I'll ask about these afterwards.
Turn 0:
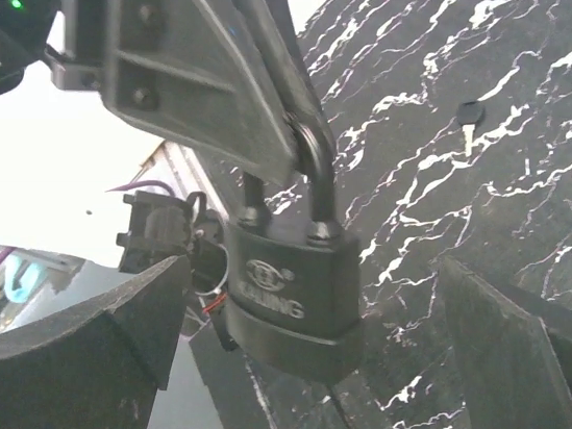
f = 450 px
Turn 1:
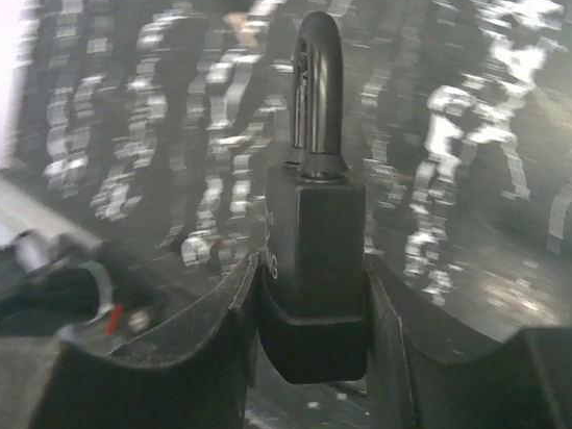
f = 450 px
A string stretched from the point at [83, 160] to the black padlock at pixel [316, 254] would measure 50 centimeters.
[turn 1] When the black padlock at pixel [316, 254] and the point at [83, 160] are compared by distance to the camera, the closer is the black padlock at pixel [316, 254].
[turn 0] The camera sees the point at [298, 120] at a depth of 14 centimeters.
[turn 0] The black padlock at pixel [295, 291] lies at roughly 15 centimeters from the camera.
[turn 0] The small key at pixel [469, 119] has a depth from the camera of 44 centimeters.
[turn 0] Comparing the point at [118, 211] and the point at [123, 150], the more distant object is the point at [123, 150].
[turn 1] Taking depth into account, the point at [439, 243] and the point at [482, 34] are 15 centimeters apart.
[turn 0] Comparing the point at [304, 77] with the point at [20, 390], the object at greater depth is the point at [304, 77].
